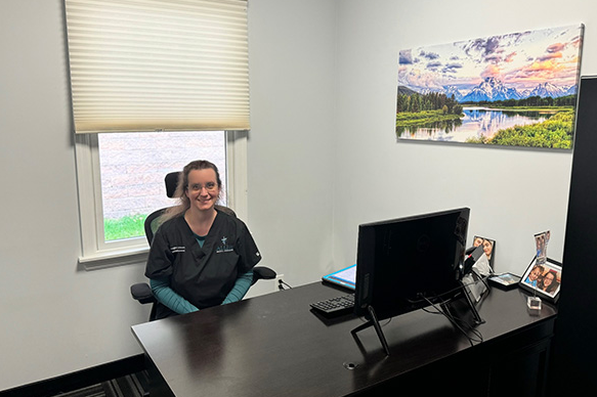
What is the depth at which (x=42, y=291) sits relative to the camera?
2.66 meters

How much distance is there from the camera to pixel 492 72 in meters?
2.46

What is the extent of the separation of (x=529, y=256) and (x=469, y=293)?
22.8 inches

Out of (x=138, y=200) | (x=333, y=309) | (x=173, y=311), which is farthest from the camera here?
(x=138, y=200)

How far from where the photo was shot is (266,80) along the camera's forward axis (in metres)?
3.21

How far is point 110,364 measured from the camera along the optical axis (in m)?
2.91

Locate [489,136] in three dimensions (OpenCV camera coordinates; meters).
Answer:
(0.97, -0.31, 2.51)

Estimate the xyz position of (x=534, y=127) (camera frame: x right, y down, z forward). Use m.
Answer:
(1.10, -0.33, 2.31)

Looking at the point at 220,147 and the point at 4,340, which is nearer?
the point at 4,340

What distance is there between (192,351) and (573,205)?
4.54 ft

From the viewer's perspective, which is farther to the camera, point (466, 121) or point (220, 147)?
point (220, 147)

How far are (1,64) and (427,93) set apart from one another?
223cm

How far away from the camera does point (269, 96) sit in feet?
10.6

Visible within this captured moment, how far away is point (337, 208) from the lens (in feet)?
11.9

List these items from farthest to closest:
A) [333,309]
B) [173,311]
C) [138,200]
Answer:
1. [138,200]
2. [173,311]
3. [333,309]

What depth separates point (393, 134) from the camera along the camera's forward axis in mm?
3086

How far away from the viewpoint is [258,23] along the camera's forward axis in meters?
3.12

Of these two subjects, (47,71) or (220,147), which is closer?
(47,71)

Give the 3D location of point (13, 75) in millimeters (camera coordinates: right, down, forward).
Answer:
(-1414, -613, 2449)

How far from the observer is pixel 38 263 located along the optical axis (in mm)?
2638

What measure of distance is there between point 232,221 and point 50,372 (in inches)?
54.3

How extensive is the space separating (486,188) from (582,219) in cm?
92

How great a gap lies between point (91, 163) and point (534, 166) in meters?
2.29
